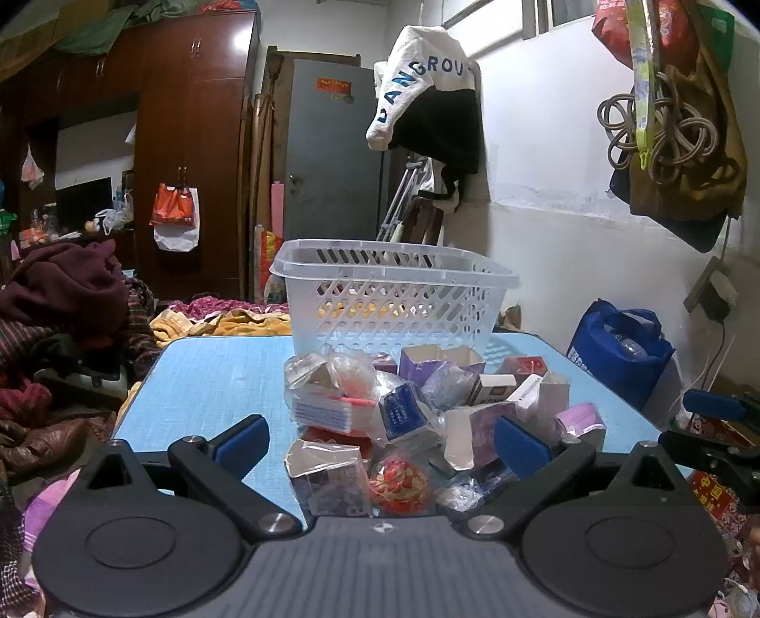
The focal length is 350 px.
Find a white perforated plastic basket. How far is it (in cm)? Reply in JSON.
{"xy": [368, 294], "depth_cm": 36.8}
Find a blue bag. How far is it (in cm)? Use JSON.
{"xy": [594, 351], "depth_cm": 69.0}
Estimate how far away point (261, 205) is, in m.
2.457
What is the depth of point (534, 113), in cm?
95.1
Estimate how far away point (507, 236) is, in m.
1.219
